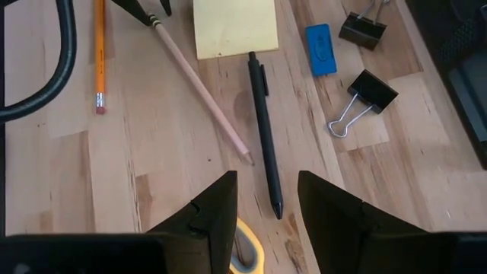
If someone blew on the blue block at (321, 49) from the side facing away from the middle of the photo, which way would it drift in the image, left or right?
left
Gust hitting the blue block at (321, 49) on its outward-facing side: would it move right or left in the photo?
left
